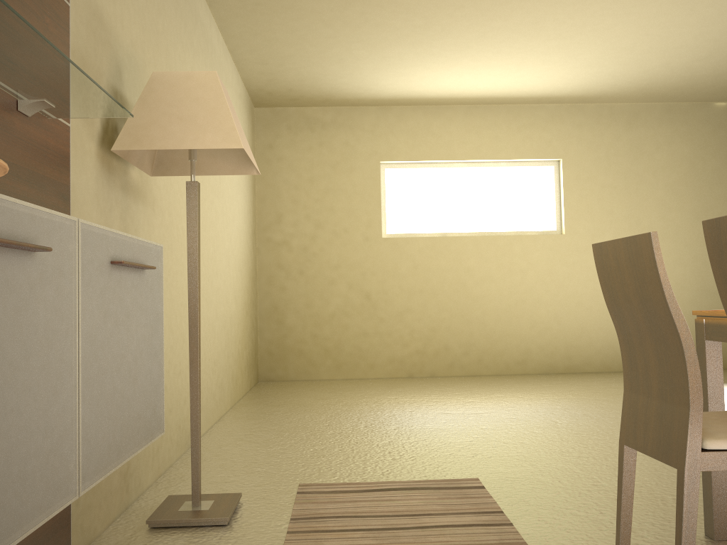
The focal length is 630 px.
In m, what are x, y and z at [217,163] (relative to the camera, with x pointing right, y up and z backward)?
(-0.66, 0.49, -2.86)

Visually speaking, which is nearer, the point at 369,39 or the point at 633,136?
the point at 369,39

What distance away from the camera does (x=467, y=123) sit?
6.99 metres

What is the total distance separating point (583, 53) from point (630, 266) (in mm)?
4421

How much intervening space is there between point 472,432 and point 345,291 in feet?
10.2

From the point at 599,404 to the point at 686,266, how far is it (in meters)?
2.91

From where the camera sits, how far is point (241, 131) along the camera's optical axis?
267 centimetres

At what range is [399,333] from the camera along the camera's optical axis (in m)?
6.85

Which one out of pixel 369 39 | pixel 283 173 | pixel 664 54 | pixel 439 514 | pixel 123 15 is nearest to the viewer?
pixel 439 514

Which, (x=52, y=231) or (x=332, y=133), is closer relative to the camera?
(x=52, y=231)

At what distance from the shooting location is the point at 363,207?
6.90 meters

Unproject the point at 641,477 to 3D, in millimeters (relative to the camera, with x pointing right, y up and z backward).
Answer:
(1291, -955, -2924)

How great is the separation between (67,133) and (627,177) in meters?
6.35

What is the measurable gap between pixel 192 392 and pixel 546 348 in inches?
201

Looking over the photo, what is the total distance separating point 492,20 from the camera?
16.0ft

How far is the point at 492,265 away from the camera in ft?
22.7

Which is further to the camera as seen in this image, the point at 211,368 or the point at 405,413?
the point at 405,413

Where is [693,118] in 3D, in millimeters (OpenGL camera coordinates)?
(3702, 1726, -7069)

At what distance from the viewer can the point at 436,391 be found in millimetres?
5808

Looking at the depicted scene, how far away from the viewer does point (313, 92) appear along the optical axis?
21.2 ft

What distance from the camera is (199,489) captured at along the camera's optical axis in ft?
8.39

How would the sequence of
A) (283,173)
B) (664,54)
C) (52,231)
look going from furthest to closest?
1. (283,173)
2. (664,54)
3. (52,231)

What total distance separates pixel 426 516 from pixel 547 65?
4.68 metres
